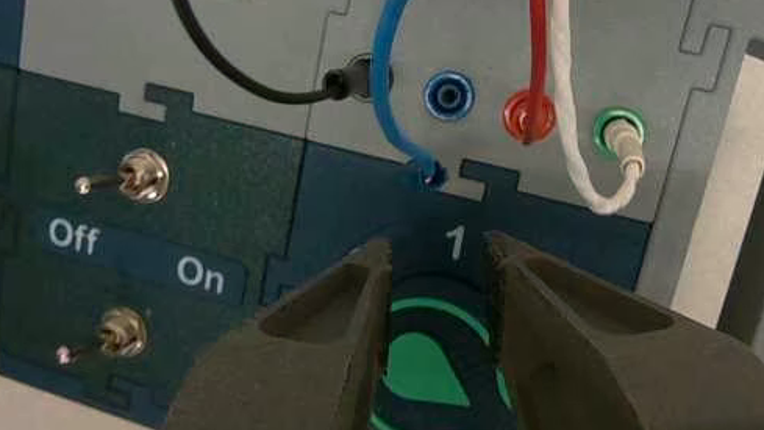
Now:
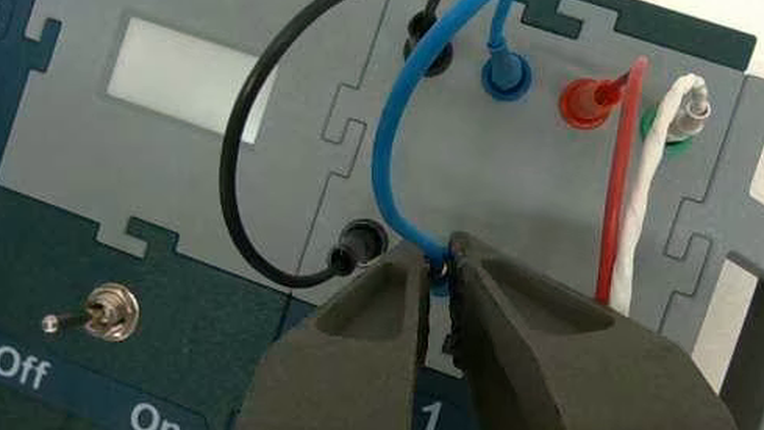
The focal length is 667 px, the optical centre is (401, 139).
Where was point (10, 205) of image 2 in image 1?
[37, 88]
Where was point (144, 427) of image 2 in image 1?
[190, 278]
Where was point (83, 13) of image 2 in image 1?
out of view
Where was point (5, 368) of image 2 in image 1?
[61, 238]
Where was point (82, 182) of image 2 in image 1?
[96, 56]
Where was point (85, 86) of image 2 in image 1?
out of view
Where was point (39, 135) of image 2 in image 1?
[50, 16]
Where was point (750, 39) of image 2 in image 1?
out of view
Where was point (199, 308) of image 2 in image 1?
[222, 163]
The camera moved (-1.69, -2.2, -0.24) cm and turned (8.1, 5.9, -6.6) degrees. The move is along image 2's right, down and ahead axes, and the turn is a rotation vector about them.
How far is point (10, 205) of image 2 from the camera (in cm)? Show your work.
Same point in image 1: (37, 88)
Lens distortion: small
Without the rotation = (37, 88) rotated by (-8.1, -5.9, 6.6) degrees = (-52, 134)
Parallax in y = 134 - 205 = -71 px
Pixels from centre = 134 - 139 = -5 px
Depth = (focal length · move down - pixels from centre · move ahead) / parallax = (667 · (-2.2) - (-5) · (-0.24)) / (-71) = (-1467.4 - 1.2) / (-71) = -1468.6 / (-71) = 20.7 cm
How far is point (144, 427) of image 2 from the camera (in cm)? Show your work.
Same point in image 1: (190, 278)
Lens distortion: small
Without the rotation = (190, 278) rotated by (-8.1, -5.9, 6.6) degrees = (80, 356)
Parallax in y = 356 - 427 = -71 px
Pixels from centre = 356 - 139 = 217 px
Depth = (focal length · move down - pixels from centre · move ahead) / parallax = (667 · (-2.2) - 217 · (-0.24)) / (-71) = (-1467.4 - (-52.08)) / (-71) = -1415.32 / (-71) = 19.9 cm
